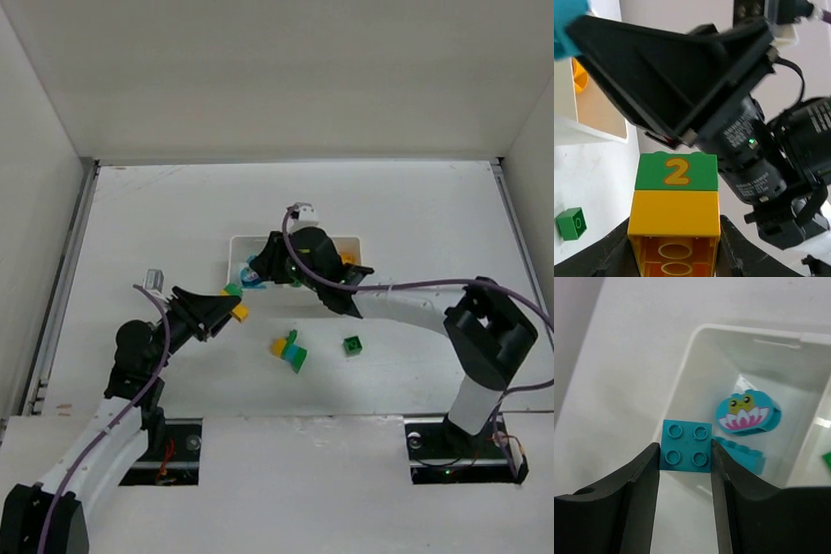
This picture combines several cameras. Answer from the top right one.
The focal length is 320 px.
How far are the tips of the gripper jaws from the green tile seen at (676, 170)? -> That's about 3.3 centimetres.
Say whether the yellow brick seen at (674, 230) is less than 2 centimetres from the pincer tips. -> nope
